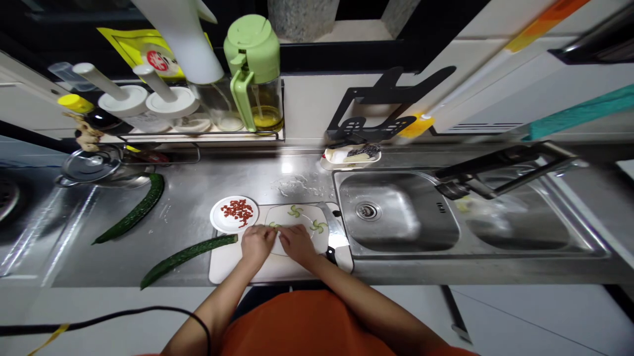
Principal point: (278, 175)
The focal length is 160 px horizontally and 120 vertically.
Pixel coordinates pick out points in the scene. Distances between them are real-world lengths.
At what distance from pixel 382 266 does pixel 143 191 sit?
838mm

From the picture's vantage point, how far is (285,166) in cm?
59.2

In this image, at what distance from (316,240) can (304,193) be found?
0.184m

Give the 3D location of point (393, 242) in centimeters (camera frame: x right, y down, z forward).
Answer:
(45.4, 35.2, 62.1)

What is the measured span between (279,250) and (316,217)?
0.163 meters

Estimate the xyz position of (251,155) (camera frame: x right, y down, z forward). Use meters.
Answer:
(-0.107, -0.100, 0.616)

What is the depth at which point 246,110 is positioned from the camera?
0.700 ft

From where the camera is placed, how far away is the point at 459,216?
1.713 feet

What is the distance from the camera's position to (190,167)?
0.610 metres

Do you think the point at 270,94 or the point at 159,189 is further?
the point at 159,189

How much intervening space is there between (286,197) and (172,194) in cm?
40.4

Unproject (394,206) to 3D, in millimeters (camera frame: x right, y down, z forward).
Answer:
(510, 184, 695)

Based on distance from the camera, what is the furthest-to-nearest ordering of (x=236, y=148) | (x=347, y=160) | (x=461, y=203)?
1. (x=461, y=203)
2. (x=236, y=148)
3. (x=347, y=160)

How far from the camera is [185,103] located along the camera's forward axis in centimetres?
25.0

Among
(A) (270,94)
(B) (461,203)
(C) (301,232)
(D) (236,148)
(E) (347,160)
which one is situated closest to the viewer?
(A) (270,94)

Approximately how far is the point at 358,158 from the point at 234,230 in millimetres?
484

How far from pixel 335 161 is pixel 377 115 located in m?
0.199

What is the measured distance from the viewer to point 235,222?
18.87 inches

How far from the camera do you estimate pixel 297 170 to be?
1.891 ft

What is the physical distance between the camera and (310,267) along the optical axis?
0.350 metres

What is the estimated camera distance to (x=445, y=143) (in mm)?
586

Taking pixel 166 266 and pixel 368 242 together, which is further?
pixel 368 242

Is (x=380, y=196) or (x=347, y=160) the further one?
(x=380, y=196)
